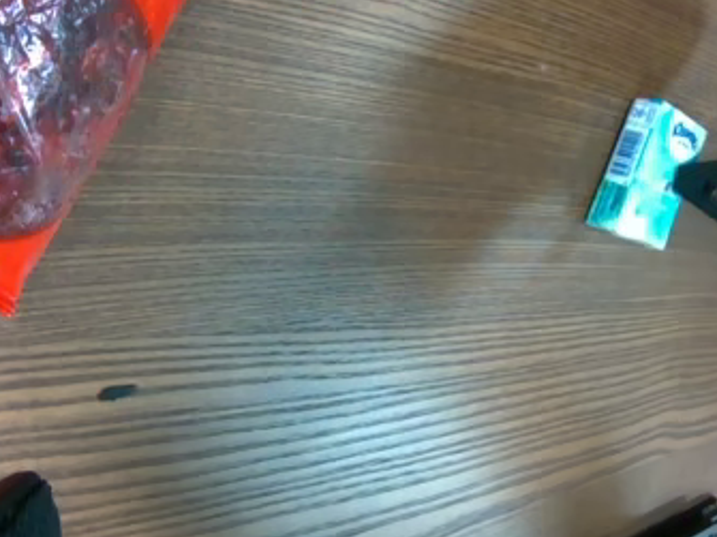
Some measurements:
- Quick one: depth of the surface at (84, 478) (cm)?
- 25.9cm
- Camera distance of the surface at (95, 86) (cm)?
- 17.3cm
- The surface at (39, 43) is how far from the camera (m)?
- 0.158m
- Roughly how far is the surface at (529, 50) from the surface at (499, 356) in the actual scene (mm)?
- 163mm
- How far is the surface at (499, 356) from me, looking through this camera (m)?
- 0.380m
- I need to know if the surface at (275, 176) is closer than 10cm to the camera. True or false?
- False
